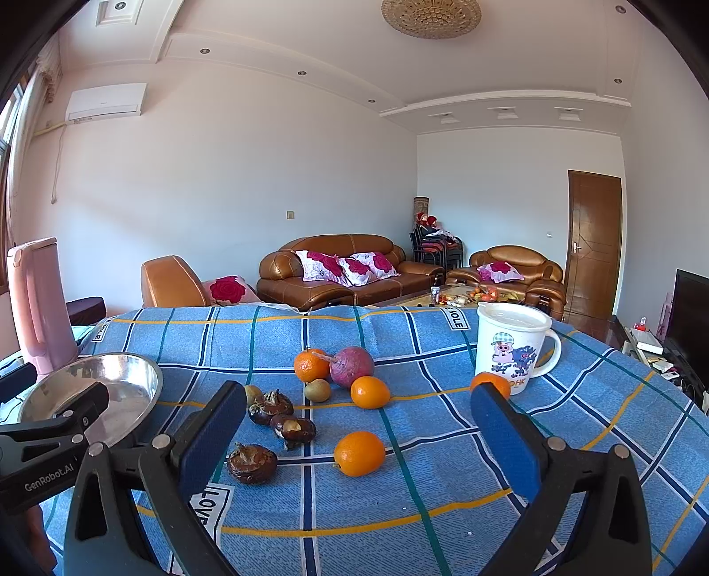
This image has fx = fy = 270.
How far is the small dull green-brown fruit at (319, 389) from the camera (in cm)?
28.9
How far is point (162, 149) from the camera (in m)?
1.657
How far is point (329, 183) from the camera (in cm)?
309.4
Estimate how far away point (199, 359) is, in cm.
33.9
